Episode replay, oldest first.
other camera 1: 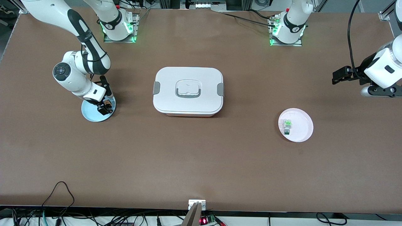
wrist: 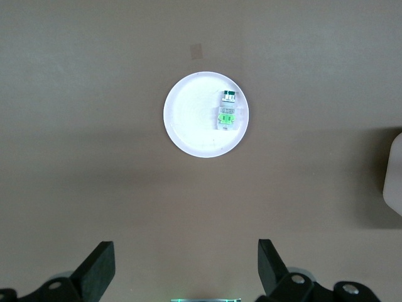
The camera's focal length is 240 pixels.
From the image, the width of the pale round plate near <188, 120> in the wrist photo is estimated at 18.7 centimeters.
